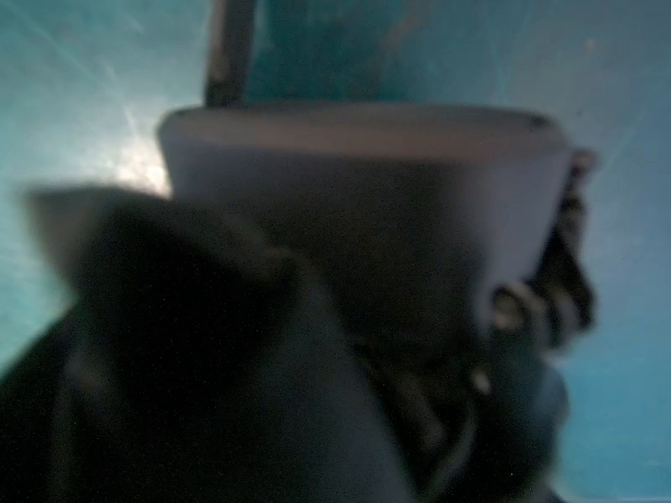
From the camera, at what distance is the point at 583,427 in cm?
12.6

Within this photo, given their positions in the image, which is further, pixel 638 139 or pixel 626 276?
pixel 626 276

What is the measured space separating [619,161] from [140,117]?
0.105m

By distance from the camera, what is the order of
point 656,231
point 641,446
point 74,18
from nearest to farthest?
point 74,18
point 656,231
point 641,446

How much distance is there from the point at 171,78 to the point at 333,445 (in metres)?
0.064

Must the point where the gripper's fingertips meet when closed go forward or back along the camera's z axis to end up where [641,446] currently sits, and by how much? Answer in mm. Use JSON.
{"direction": "forward", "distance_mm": 41}

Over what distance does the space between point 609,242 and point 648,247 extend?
0.042 feet

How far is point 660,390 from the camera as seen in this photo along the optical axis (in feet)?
0.369

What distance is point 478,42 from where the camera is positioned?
0.165 feet

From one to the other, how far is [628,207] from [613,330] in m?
0.047

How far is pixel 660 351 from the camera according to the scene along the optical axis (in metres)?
0.100

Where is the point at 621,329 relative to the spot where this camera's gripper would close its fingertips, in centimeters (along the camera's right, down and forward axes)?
(8.8, -2.2, -0.4)

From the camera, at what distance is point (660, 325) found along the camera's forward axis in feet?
0.303

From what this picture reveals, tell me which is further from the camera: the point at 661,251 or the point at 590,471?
the point at 590,471

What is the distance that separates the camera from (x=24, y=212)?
66mm

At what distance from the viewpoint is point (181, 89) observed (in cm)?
5.4

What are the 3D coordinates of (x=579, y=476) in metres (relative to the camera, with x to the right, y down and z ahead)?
(0.134, 0.115, 0.153)

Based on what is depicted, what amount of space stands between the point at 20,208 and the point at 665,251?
0.165 metres

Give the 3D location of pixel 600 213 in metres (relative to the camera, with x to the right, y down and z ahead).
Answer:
(0.068, -0.009, 0.069)

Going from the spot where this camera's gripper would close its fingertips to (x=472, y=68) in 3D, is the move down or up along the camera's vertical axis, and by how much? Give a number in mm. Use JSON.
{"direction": "up", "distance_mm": 80}

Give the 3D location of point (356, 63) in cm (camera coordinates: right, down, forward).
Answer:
(0.4, -3.3, 5.2)

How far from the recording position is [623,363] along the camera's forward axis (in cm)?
10.2

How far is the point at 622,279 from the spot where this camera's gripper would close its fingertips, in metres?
0.087

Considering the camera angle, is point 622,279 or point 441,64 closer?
point 441,64

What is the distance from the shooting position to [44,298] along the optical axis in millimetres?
79

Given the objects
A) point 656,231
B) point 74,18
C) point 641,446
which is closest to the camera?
point 74,18
